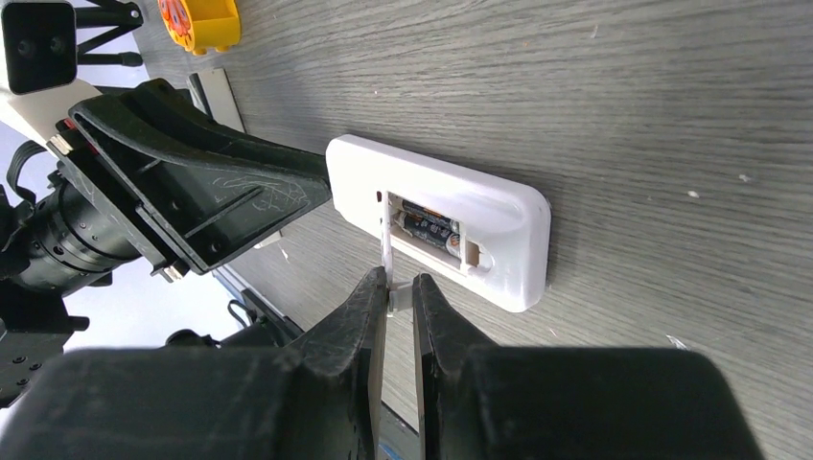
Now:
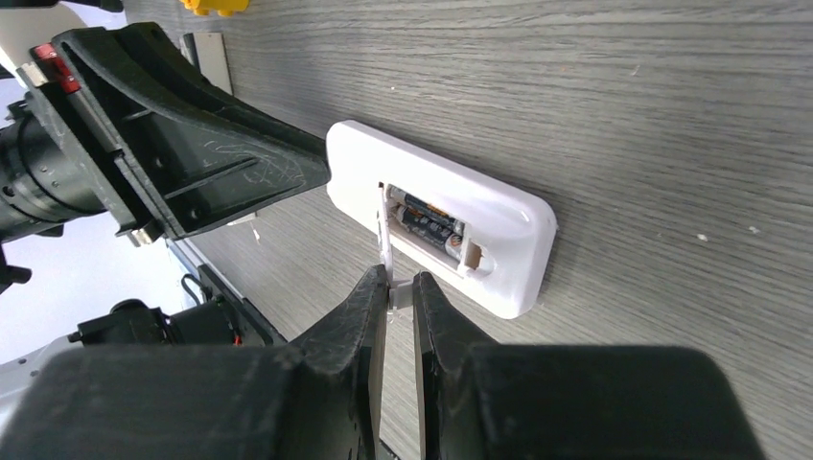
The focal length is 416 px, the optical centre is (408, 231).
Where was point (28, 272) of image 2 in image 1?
[86, 320]
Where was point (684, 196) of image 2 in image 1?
[666, 154]
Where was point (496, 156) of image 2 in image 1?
[479, 143]
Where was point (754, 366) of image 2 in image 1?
[772, 324]
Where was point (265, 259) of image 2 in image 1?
[295, 276]
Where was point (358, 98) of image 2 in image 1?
[347, 108]
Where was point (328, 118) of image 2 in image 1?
[325, 132]
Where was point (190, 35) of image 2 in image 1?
[195, 76]
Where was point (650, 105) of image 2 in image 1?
[616, 65]
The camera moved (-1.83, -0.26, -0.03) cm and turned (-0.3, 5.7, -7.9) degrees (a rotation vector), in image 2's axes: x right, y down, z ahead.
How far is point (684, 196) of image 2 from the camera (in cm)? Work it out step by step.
Match in image 1: (666, 154)
Lens distortion: small
Corrected for the turn = (666, 154) rotated by (0.3, -5.7, 7.9) degrees = (620, 188)
Shift in x = 620 − 684 = -64 px
Pixels from centre = 620 − 408 = 212 px
Depth = (focal length × move right − pixels from centre × move ahead) ÷ shift = (416 × (-1.83) − 212 × (-0.03)) ÷ (-64) = (-761.28 − (-6.36)) ÷ (-64) = -754.92 ÷ (-64) = 11.8 cm
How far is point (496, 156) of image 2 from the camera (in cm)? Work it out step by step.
Match in image 1: (479, 143)
Lens distortion: small
Corrected for the turn = (479, 143) rotated by (0.3, -5.7, 7.9) degrees = (449, 150)
Shift in x = 449 − 496 = -47 px
Pixels from centre = 449 − 408 = 41 px
Depth = (focal length × move right − pixels from centre × move ahead) ÷ shift = (416 × (-1.83) − 41 × (-0.03)) ÷ (-47) = (-761.28 − (-1.23)) ÷ (-47) = -760.05 ÷ (-47) = 16.2 cm
